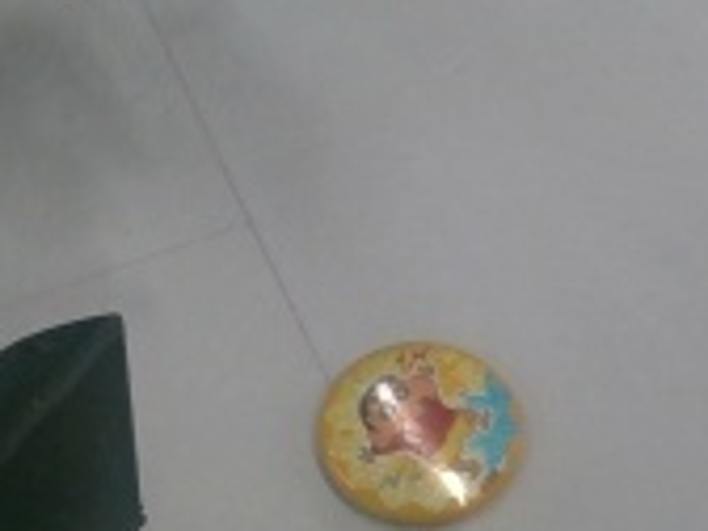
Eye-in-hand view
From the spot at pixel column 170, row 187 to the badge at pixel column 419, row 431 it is 104 millimetres.
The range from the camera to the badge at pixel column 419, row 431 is 195 millimetres.
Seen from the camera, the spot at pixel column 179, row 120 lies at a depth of 272 millimetres.
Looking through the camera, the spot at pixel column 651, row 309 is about 218 millimetres away.
